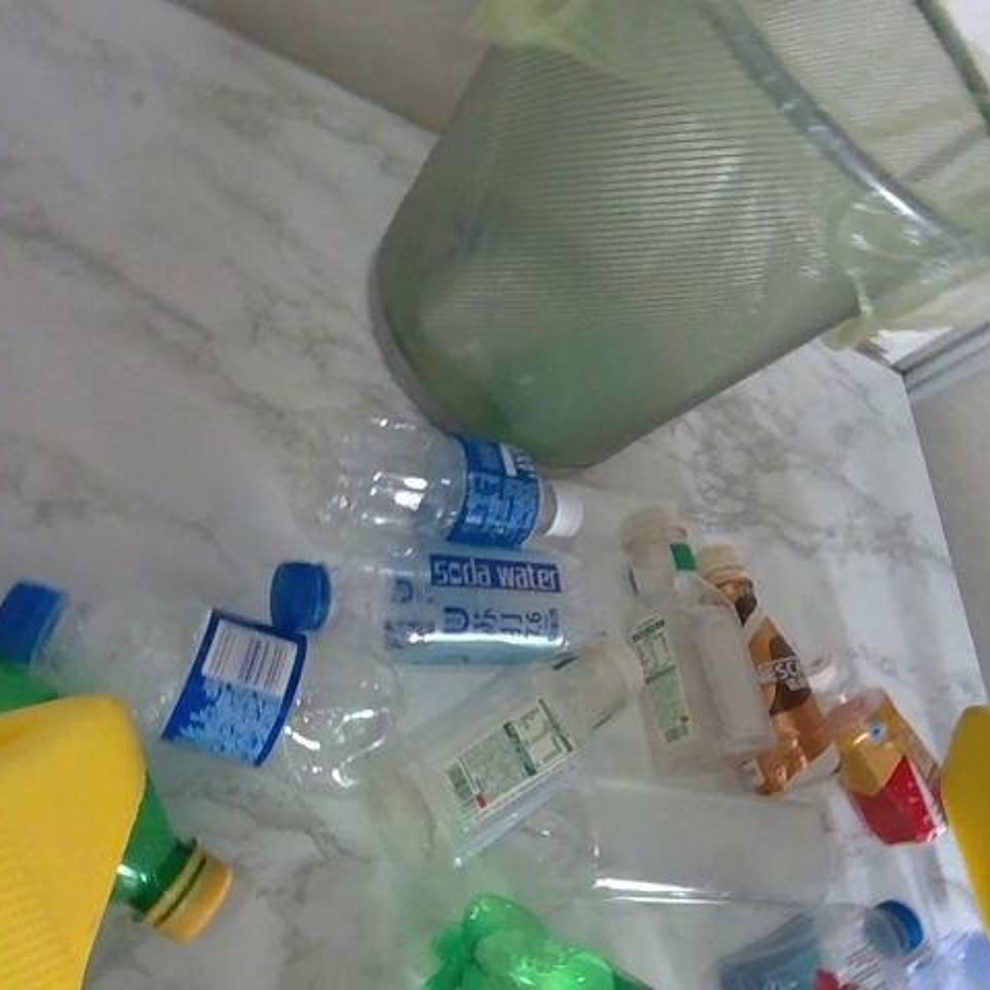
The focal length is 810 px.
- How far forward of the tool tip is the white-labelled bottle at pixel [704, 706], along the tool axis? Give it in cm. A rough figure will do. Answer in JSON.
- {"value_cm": 27}
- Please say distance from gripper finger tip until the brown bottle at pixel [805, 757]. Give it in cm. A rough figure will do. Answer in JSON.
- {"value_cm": 44}
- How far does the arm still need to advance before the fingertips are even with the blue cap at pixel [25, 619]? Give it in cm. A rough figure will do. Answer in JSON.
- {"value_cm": 17}
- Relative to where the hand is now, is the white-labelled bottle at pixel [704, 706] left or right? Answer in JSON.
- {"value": "right"}
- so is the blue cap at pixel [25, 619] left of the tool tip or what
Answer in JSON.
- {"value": true}
